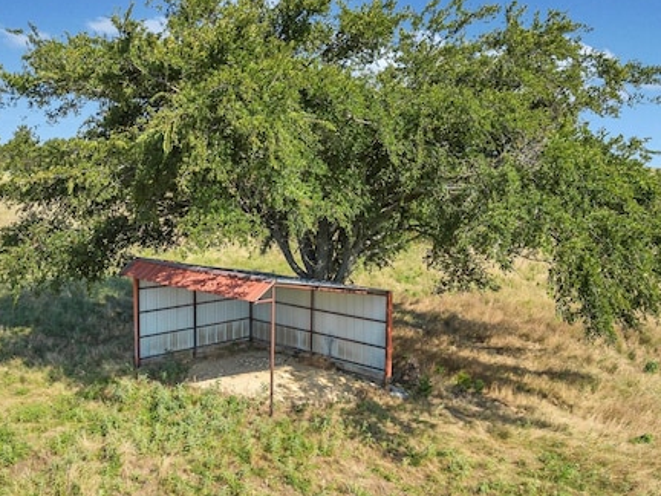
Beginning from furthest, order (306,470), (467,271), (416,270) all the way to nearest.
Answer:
(416,270) → (467,271) → (306,470)

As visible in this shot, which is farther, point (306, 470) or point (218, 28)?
point (218, 28)

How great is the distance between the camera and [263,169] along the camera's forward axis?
41.8 feet

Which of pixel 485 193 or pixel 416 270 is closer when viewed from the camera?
pixel 485 193

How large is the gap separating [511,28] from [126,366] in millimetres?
13713

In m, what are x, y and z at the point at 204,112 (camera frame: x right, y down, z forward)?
(-2.48, -2.68, 12.42)

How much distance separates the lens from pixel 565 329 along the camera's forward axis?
74.3 feet

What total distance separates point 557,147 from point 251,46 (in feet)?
23.6

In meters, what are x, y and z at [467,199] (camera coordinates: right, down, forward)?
(2.74, -0.97, 12.21)

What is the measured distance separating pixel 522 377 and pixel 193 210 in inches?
410

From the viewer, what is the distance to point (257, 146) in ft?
39.8

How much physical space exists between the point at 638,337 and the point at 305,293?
39.6 feet

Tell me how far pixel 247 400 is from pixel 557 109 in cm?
1120

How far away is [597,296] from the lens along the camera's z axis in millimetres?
10828

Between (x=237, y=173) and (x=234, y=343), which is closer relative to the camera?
(x=237, y=173)

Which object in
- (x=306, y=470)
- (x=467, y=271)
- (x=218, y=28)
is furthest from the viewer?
(x=467, y=271)

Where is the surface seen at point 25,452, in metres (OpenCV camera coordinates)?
(-5.48, 3.68, 11.52)

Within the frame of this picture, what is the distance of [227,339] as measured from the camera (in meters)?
20.2

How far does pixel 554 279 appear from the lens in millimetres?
12017

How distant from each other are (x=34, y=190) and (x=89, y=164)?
2357 mm

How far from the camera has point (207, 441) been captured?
1228 cm

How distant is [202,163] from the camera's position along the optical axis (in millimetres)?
12194

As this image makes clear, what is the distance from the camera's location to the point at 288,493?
10.5 meters
